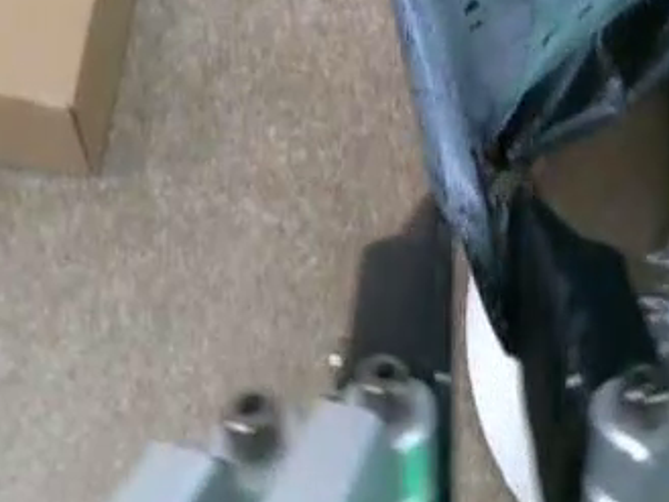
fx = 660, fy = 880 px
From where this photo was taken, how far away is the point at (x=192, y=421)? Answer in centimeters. 37.1 centimeters
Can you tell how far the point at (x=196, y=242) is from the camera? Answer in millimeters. 399 millimeters
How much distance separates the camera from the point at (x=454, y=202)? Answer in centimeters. 12.6 centimeters
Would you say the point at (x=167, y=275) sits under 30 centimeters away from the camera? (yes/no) No
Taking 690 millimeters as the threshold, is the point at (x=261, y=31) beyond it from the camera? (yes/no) No
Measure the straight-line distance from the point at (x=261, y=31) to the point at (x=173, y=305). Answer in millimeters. 149 millimeters
